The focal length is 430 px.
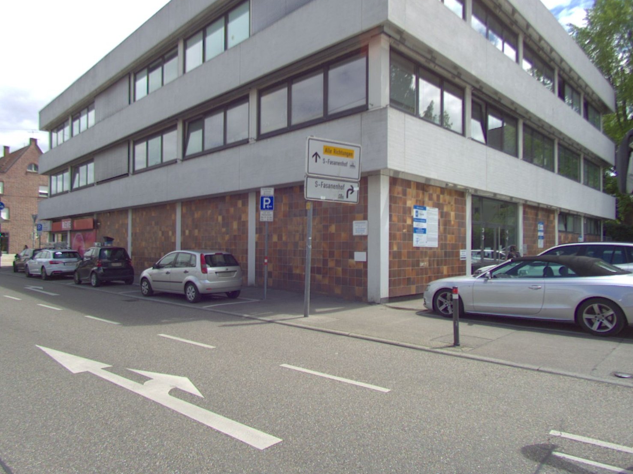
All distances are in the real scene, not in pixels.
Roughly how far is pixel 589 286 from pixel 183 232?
14.9m

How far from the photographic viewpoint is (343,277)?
12434 millimetres

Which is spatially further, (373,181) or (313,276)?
(313,276)

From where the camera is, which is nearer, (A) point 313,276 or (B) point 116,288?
(A) point 313,276

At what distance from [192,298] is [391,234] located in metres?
5.69

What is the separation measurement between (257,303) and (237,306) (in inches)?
32.4

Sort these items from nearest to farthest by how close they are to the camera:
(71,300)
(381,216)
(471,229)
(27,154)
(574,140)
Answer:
(381,216) → (71,300) → (471,229) → (574,140) → (27,154)

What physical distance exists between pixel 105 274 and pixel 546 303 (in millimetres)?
14498

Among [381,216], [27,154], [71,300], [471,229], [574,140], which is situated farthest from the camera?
[27,154]

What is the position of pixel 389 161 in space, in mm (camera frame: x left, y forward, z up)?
(-1771, 10749, 1814)

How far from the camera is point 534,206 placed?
2075 cm

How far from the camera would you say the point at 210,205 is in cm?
1702

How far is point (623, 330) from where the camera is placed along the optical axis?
7.67 meters

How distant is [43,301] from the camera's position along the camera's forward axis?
1204 centimetres

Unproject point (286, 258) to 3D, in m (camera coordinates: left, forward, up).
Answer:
(0.99, 13.98, -0.69)

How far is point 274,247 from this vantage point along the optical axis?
14.4 metres

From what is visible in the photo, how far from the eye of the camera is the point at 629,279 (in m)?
7.82

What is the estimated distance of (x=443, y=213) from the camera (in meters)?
14.2

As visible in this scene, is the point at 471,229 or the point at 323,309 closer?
the point at 323,309

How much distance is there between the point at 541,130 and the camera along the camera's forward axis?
21.8 m

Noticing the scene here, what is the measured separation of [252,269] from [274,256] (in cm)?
126

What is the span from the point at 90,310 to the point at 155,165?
11459mm

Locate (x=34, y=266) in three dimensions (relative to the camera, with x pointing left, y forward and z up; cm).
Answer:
(1387, 1983, -142)
